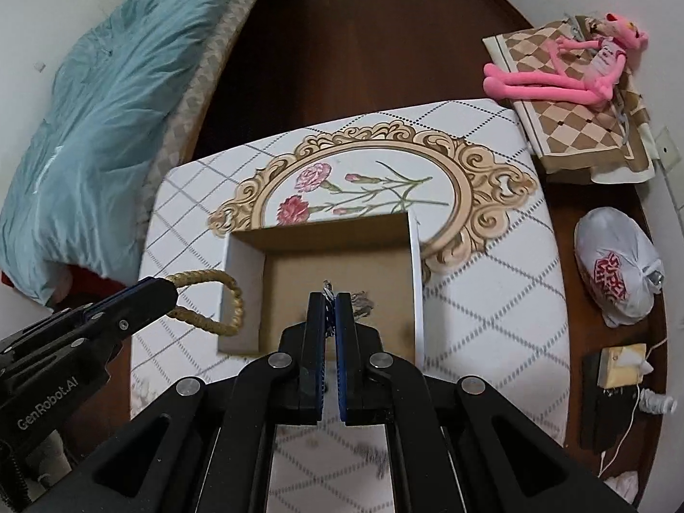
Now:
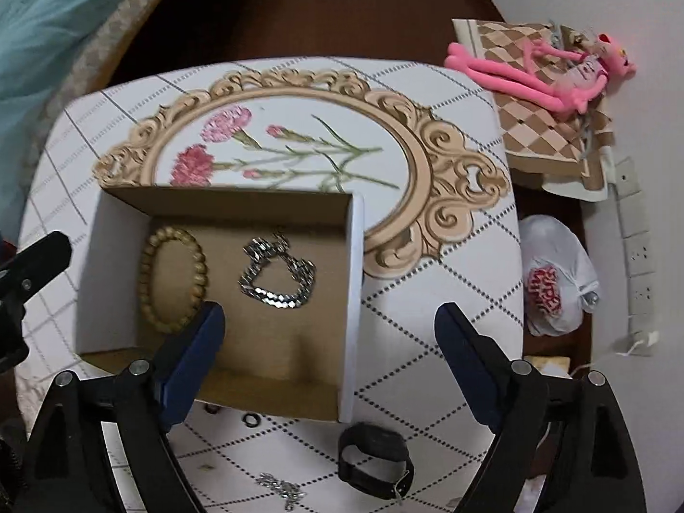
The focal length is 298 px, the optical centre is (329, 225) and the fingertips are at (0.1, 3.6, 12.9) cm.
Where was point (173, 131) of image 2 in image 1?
[271, 187]
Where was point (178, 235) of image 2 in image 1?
[288, 263]
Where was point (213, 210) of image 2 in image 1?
[314, 240]
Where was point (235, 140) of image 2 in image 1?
[322, 188]
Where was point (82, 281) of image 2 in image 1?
[221, 304]
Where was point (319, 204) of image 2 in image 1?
[388, 223]
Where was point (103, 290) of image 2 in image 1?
[235, 308]
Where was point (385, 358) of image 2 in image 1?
[452, 334]
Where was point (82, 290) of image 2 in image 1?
[222, 311]
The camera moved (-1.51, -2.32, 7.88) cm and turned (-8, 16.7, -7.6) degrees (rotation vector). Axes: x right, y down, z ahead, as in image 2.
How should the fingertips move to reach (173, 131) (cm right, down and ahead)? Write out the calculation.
Same point in image 1: (271, 187)
Lens distortion: too large to triangulate
Depth ≈ 25.0 cm
Right of the camera ≈ -15.1 cm
Down from the camera ≈ -9.1 cm
Offset = (right, down, depth) − fingertips = (-15.1, -9.1, 25.0) − (0.1, 3.6, 12.9) = (-15.2, -12.7, 12.1) cm
Is that point where the fingertips would close? no
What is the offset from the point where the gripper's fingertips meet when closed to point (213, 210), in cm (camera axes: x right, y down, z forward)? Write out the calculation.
Same point in image 1: (314, 240)
Lens distortion: small
Corrected for the turn = (314, 240) rotated by (8, -16.7, 7.6) degrees = (224, 189)
Disparity in y = 189 − 210 = -21 px
Pixels from centre = 189 − 225 = -36 px
Depth = (focal length × move down − pixels from centre × move ahead) / disparity = (298 × (-2.32) − (-36) × 7.88) / (-21) = (-691.36 − (-283.68)) / (-21) = -407.68 / (-21) = 19.4 cm
Right of the camera ≈ -8.0 cm
Down from the camera ≈ -1.0 cm
Offset = (right, down, depth) − fingertips = (-8.0, -1.0, 19.4) − (0.1, 3.6, 12.9) = (-8.1, -4.6, 6.5) cm
Is that point where the fingertips would close? no
